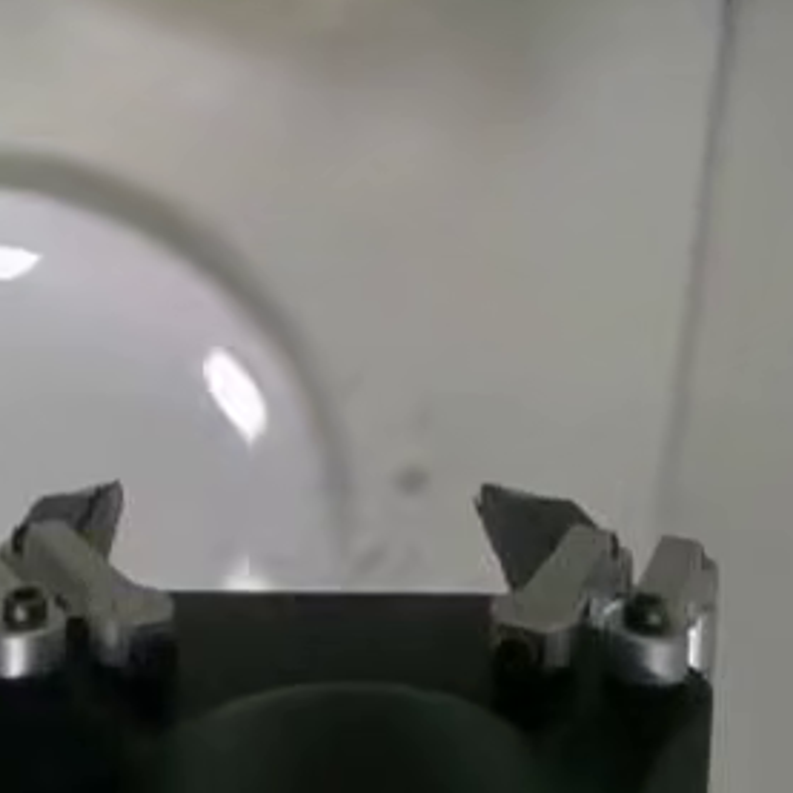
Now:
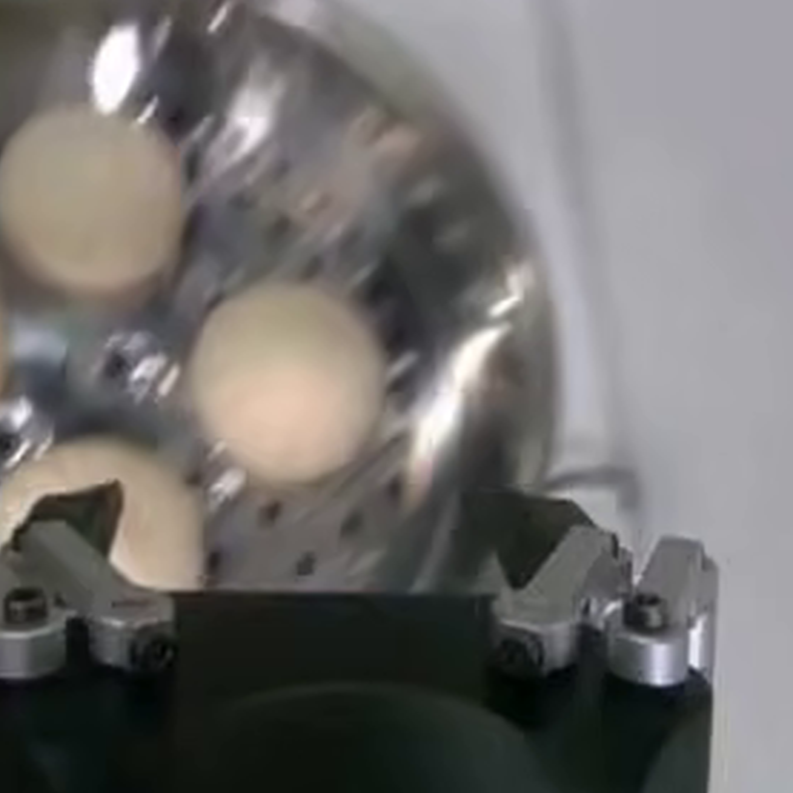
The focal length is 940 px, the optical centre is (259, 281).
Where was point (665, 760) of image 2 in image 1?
on the gripper
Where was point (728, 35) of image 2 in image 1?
out of view
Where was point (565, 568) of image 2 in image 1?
on the gripper
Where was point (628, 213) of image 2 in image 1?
out of view
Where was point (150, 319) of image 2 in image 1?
out of view
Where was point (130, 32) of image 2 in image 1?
out of view
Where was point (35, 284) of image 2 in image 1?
out of view
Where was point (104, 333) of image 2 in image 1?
out of view
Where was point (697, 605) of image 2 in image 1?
on the gripper
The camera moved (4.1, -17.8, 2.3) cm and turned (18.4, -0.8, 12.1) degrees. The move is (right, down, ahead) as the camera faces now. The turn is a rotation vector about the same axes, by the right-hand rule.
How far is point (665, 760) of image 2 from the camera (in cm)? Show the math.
Same point in image 1: it moves with the camera, so can't triangulate
Estimated depth ~ 12.9 cm
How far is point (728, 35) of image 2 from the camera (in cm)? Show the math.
Same point in image 1: out of view, so can't triangulate
Estimated depth ~ 52.8 cm
